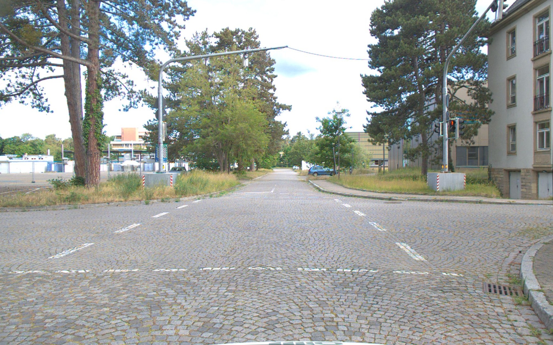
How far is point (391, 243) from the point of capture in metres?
8.71

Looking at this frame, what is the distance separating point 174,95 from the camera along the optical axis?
60969mm

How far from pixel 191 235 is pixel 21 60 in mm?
16904

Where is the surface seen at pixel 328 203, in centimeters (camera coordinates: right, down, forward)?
(183, 124, 1792)

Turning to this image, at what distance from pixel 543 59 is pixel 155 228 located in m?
29.6

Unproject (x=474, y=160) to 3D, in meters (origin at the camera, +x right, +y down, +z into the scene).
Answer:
(26.32, -1.16, 63.35)

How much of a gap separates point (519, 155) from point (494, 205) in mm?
21205

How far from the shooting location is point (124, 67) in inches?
1092

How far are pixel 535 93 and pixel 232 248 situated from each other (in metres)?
30.6

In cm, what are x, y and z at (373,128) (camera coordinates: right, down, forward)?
(760, -321, 3806)

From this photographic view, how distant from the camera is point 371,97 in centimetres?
3865

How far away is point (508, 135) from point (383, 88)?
10318 millimetres

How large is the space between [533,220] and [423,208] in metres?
3.71

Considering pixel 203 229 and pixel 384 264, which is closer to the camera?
pixel 384 264

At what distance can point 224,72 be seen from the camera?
5705 cm

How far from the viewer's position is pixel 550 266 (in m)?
6.70

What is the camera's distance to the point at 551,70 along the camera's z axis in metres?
30.0

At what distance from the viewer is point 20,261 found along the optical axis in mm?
7474

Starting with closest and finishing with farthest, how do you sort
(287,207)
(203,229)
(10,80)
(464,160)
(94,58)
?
(203,229) < (287,207) < (94,58) < (10,80) < (464,160)

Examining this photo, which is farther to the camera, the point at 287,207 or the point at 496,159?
the point at 496,159

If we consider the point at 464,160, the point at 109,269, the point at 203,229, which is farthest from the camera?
the point at 464,160

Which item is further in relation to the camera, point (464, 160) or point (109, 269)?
point (464, 160)

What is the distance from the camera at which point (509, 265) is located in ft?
24.0
